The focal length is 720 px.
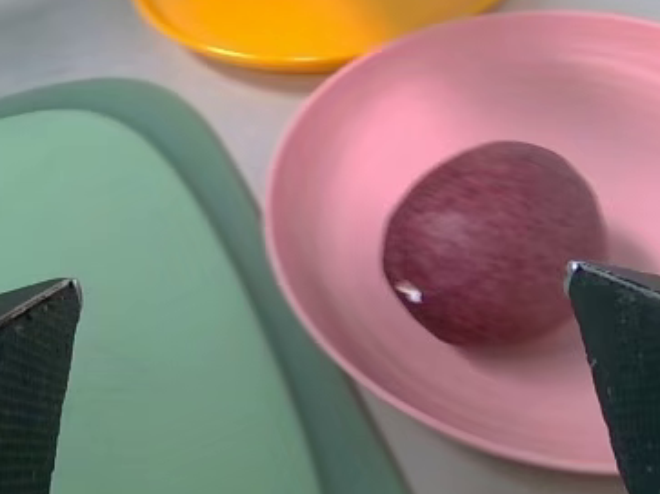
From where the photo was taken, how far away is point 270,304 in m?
0.246

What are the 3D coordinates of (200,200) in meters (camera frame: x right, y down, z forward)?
(-0.051, -0.018, 0.280)

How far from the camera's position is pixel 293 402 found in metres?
0.221

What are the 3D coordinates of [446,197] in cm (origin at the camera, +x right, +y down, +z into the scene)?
(3.2, -1.4, 20.6)

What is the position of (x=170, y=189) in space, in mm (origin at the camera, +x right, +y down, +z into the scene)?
(-64, -23, 282)

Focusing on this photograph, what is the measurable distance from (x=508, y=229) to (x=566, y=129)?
10.3cm

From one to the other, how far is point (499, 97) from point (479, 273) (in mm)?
122

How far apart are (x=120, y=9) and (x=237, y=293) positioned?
0.209 meters

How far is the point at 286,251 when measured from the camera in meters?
0.240

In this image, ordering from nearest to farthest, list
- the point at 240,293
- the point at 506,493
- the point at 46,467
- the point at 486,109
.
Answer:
the point at 46,467, the point at 506,493, the point at 240,293, the point at 486,109

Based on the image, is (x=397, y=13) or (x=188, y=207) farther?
(x=397, y=13)

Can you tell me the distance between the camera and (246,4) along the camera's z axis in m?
0.361

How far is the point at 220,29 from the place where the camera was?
348 mm

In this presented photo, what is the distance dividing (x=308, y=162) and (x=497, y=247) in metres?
0.098

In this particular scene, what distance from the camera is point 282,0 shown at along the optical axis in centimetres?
36.1

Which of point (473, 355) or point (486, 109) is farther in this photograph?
point (486, 109)

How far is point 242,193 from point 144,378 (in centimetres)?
8.7

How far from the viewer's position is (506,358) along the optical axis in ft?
0.725

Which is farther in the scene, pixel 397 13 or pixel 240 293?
pixel 397 13

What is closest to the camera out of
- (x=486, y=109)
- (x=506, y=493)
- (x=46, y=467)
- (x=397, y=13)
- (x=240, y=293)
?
(x=46, y=467)

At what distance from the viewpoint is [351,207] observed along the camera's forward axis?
10.47 inches

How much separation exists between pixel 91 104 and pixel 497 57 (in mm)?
180

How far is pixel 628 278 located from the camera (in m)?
0.092
